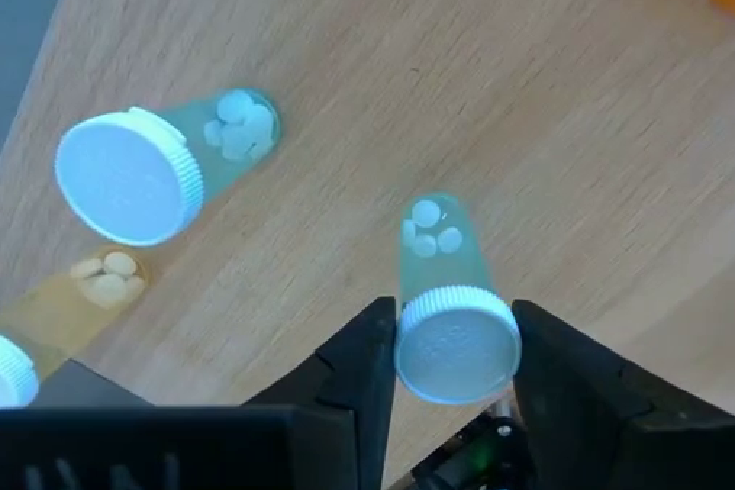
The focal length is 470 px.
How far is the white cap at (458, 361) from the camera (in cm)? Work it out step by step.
True size: about 2.4 cm
Edge pixels: (458, 286), (458, 403)
Apparent size = 403 - 286 = 117 px
Distance = focal length * true size / apparent size = 470 * 2.4 / 117 = 9.6 cm
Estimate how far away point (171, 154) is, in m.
0.09
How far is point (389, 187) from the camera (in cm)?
15.2
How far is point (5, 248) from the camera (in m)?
0.17
